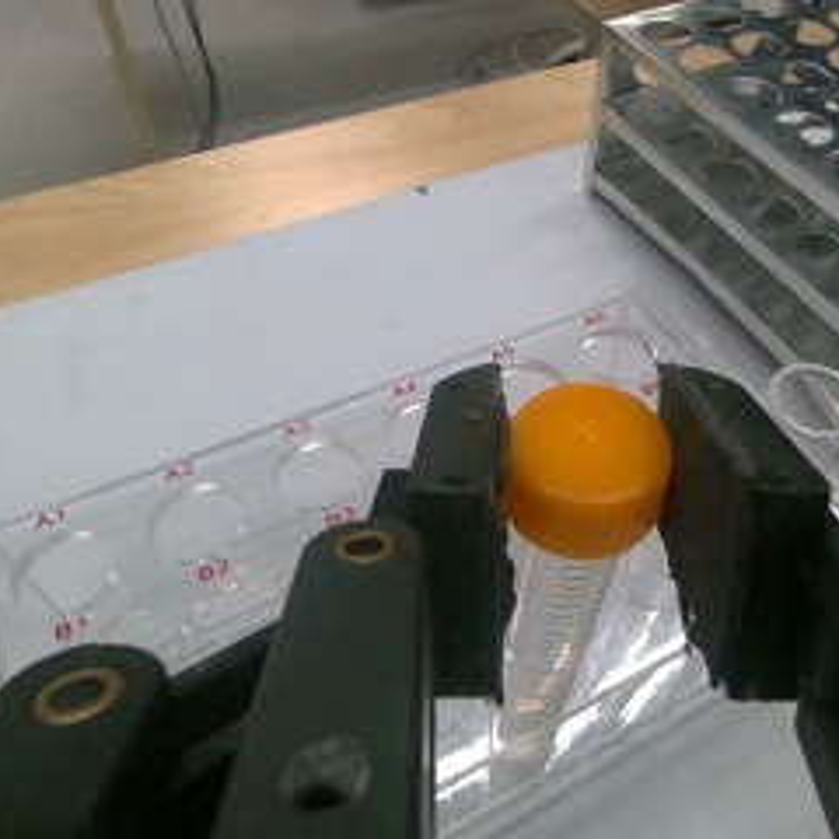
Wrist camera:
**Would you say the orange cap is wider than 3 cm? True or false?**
false

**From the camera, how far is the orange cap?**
8.3 cm

